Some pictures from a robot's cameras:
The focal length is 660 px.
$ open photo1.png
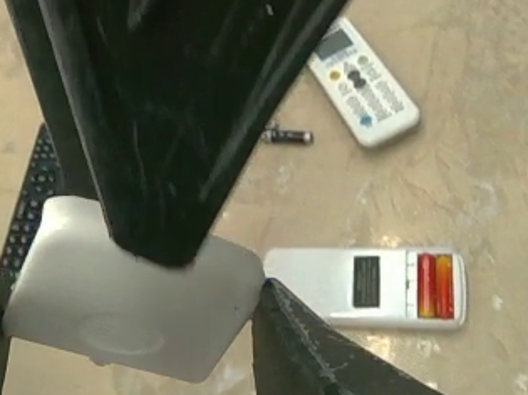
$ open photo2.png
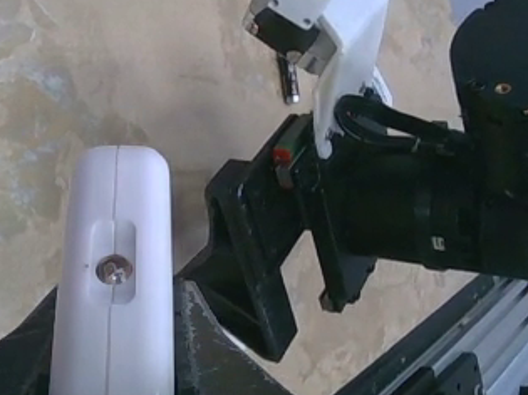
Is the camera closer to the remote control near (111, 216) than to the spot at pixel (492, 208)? yes
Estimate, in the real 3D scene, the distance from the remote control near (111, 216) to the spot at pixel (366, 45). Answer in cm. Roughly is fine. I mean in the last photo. 20 cm
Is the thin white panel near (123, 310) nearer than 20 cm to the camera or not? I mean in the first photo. yes
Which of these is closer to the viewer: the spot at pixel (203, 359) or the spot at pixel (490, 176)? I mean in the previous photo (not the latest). the spot at pixel (203, 359)
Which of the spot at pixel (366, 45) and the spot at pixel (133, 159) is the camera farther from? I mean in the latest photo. the spot at pixel (366, 45)
